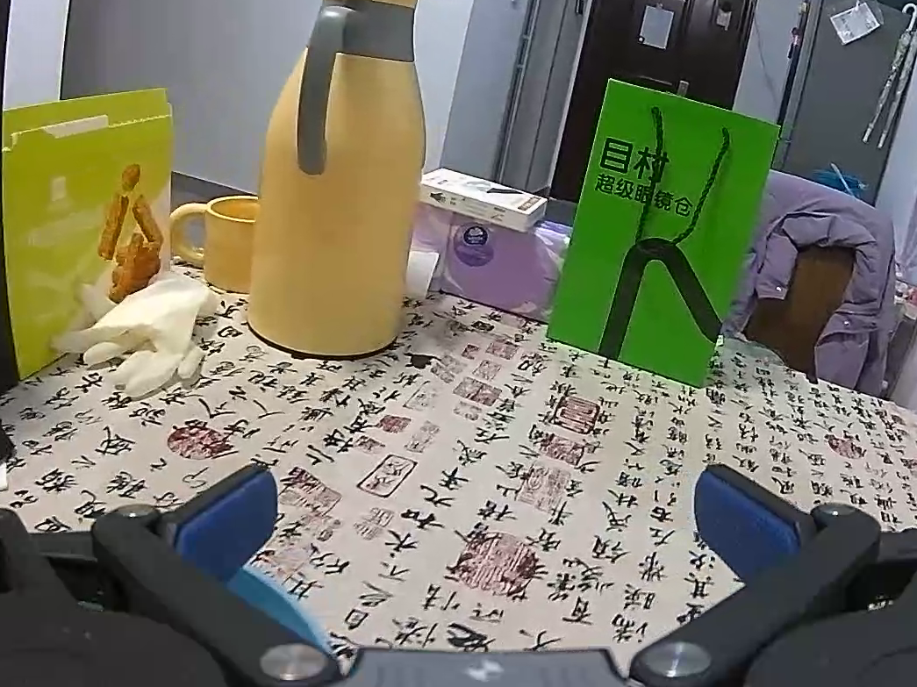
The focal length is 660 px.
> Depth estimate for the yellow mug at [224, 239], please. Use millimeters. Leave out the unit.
608
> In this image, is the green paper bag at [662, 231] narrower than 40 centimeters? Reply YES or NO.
YES
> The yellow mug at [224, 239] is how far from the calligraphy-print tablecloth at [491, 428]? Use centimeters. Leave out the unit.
32.7
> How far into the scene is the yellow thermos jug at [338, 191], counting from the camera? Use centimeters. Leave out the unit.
48.9
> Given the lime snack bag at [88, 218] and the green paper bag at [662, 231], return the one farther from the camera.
green paper bag
